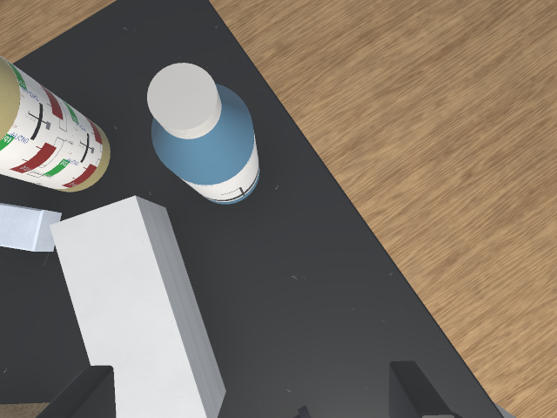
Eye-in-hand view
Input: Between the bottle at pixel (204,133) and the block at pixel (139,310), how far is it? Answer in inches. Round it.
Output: 5
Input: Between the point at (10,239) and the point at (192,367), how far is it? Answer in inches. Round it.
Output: 7
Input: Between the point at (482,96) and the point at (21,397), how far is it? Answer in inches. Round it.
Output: 44
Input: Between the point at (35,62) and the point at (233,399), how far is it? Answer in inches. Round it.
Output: 13
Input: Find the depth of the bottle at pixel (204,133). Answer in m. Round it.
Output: 0.17
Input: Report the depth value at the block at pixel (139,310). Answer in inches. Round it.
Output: 9
